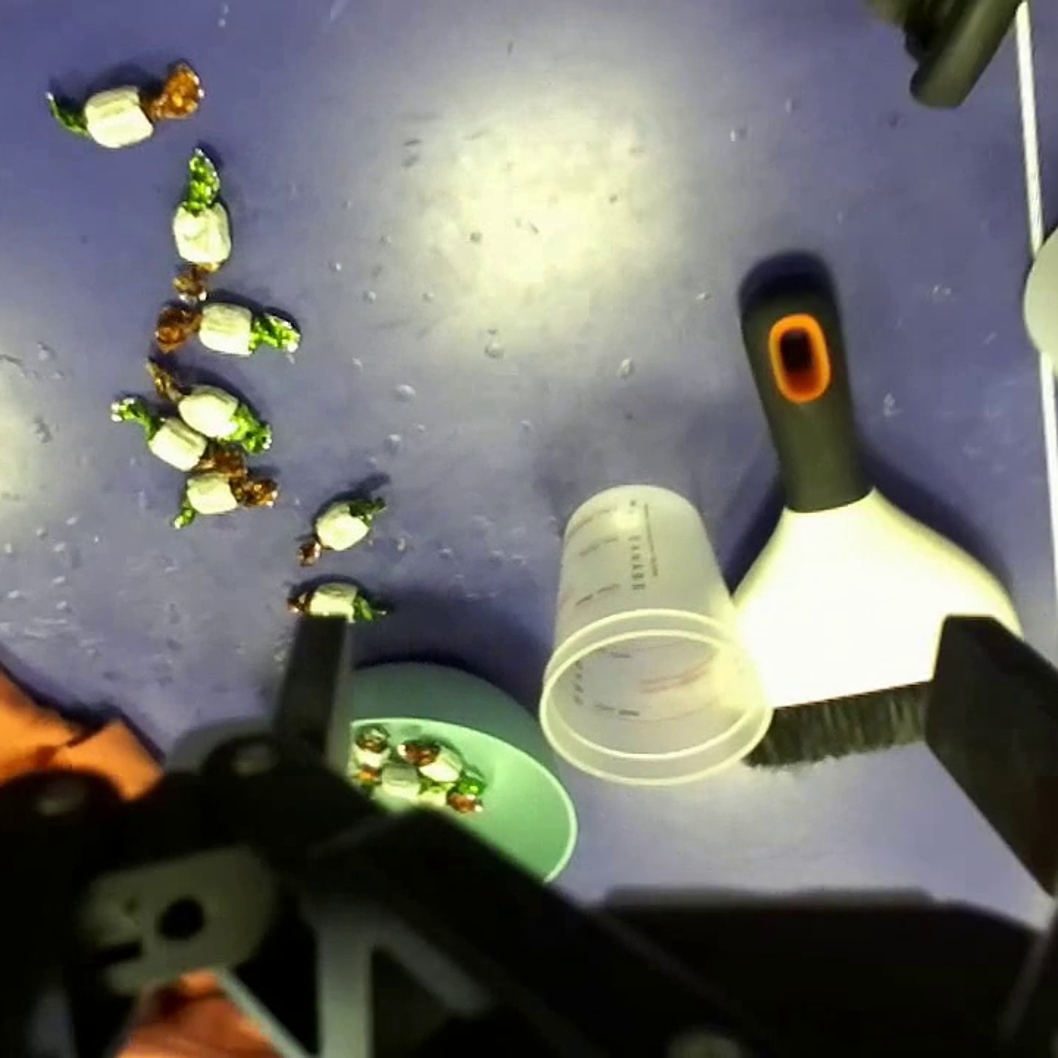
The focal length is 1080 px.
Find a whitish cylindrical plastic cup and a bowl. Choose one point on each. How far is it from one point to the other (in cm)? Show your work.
Whitish cylindrical plastic cup: pixel (656, 714), depth: about 44.9 cm
Bowl: pixel (420, 700), depth: about 54.4 cm
Gap across the image: about 9.9 cm
Depth gap = 54.4 - 44.9 = 9.5 cm
Straight-line distance = sqrt(gap across the image^2 + depth gap^2) = sqrt(9.9^2 + 9.5^2) = 13.7 cm
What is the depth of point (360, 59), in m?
0.397
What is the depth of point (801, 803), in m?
0.639
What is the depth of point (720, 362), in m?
0.459
